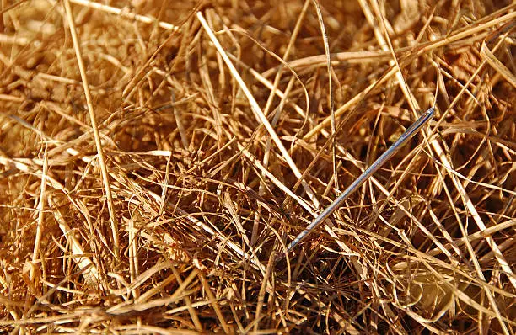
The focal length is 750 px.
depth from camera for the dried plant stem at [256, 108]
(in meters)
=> ~0.192 m.
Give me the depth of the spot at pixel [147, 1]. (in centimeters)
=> ~21.3 cm.
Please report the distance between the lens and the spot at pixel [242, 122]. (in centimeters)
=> ~20.2 cm.
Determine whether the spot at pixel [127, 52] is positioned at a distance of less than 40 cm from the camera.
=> Yes.
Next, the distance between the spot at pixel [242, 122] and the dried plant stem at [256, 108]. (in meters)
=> ~0.011 m.
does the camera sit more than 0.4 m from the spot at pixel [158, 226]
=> No.
